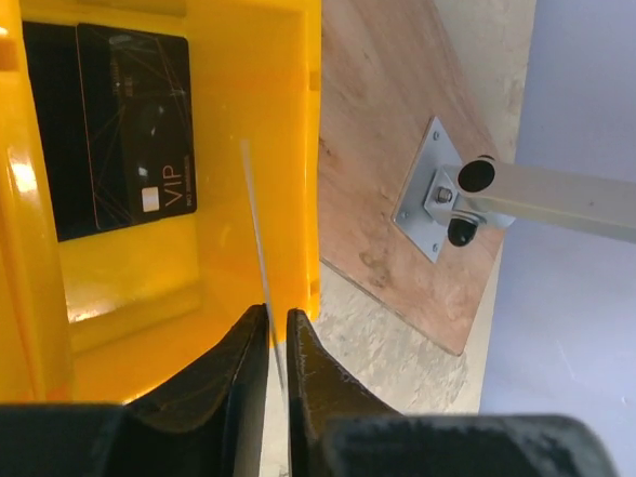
line length the surface at (220, 18) to the surface at (504, 206): 0.243 metres
the surface at (586, 168) distance from viewpoint: 0.591 metres
the surface at (593, 213) z distance from camera: 0.301 metres
the surface at (0, 108) compared to the surface at (423, 68), nearer: the surface at (0, 108)
the surface at (593, 213) distance from the surface at (423, 68): 0.168 metres
est. distance the surface at (586, 168) to the surface at (0, 108): 0.640 metres
front-most of the surface at (57, 283), the surface at (220, 18): the surface at (57, 283)
